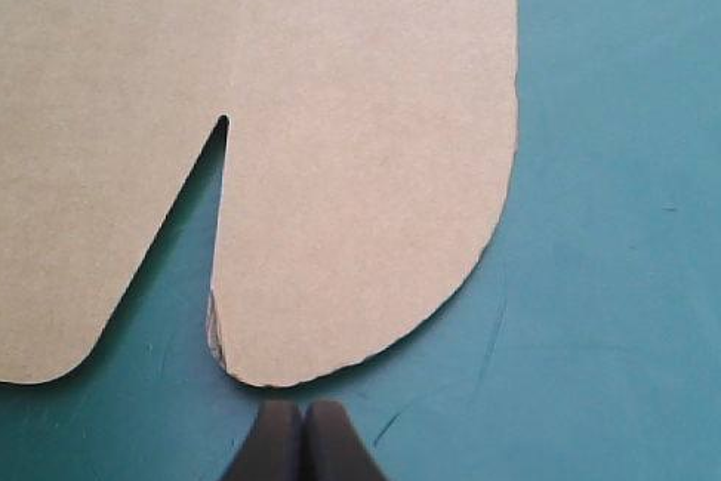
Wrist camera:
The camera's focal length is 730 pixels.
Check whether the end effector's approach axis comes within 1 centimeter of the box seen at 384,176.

no

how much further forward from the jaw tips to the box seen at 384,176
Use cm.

Projected onto the approach axis, the distance from the fingertips to the box seen at 384,176 comes to 13.4 centimeters.

